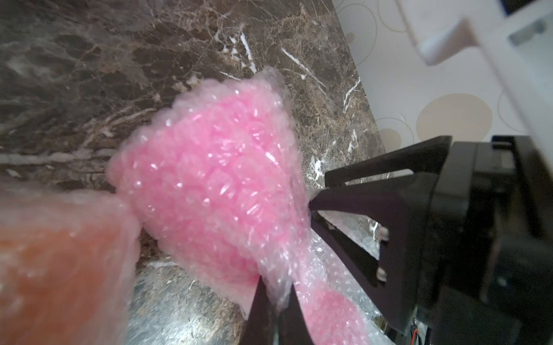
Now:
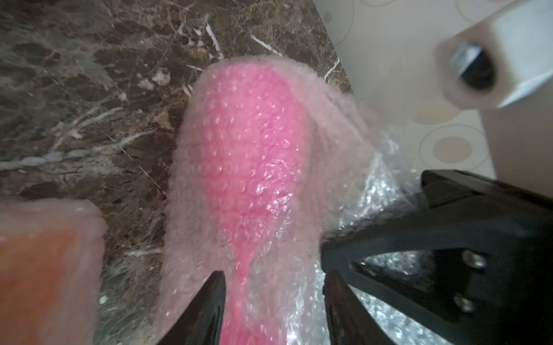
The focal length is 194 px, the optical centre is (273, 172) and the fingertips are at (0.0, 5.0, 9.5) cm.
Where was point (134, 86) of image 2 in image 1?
[168, 88]
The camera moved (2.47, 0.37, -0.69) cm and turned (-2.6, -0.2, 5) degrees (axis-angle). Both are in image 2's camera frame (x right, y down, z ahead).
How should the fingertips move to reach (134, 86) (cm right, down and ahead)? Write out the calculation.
Match in image 1: (168, 88)
Lens distortion: small
With the camera's turn undone = (168, 88) rotated by (2.6, 0.2, -5) degrees = (159, 87)
Shift in x = 159 - 134 = 25 px
Pixels from centre = 159 - 273 = -114 px
Depth = (focal length × move right - pixels from centre × move ahead) / shift = (194 × 2.47 - (-114) × (-0.69)) / 25 = (479.18 - 78.66) / 25 = 400.52 / 25 = 16.0 cm
Right of the camera ≈ -11.5 cm
Down from the camera ≈ -6.7 cm
Offset = (right, down, depth) - fingertips = (-11.5, -6.7, 16.0) - (0.0, 5.0, 9.5) = (-11.5, -11.7, 6.5) cm
If I closed now, would that point be between the fingertips? no
